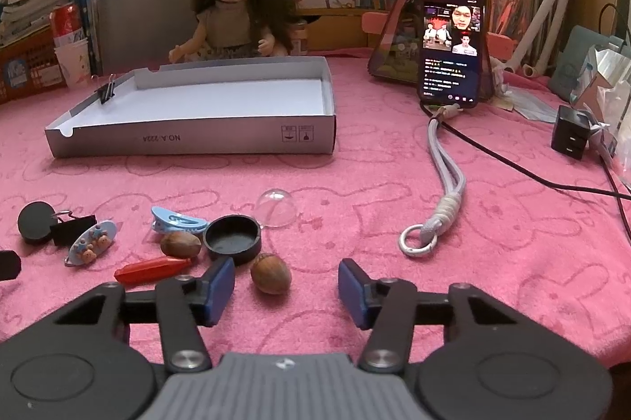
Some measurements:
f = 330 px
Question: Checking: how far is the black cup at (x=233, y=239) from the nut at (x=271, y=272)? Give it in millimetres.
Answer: ~45 millimetres

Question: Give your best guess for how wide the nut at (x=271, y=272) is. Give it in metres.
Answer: About 0.02 metres, judging by the image.

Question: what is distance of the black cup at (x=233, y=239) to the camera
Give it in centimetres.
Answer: The depth is 20 centimetres.

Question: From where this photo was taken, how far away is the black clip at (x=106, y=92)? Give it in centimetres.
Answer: Roughly 40 centimetres.

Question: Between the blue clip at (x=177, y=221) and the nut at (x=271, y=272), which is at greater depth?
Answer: I'd go with the blue clip.

